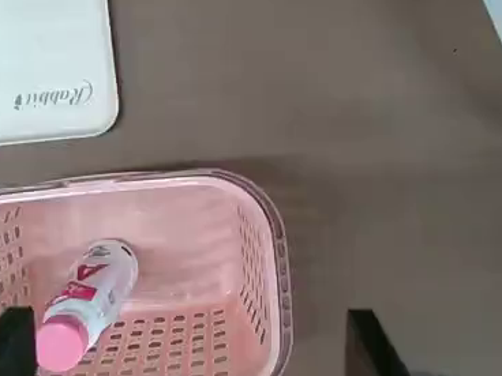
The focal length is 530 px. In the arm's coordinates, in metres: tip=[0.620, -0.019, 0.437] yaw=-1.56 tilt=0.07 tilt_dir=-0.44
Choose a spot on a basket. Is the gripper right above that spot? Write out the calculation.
Basket: at (270, 274)
Where the gripper would land: (206, 188)
Gap right in the image: about 0.051 m
Gap up in the image: about -0.070 m
Image right, in the arm's axes = (cos(yaw), sin(yaw)) = (cos(-1.56), sin(-1.56)) = (0.011, -1.000)
Image up, in the arm's axes = (-sin(yaw), cos(yaw)) = (1.000, 0.011)
Move = gap right * image right + gap up * image up = 0.051 * (0.011, -1.000) + (-0.070) * (1.000, 0.011) = (-0.069, -0.052) m
Target = tip + move = (0.620, -0.019) + (-0.069, -0.052) = (0.551, -0.071) m
Distance to move = sqrt((-0.069)^2 + (-0.052)^2) = 0.086 m
Lined up (within 0.02 m)? 0.086 >= 0.02, so no
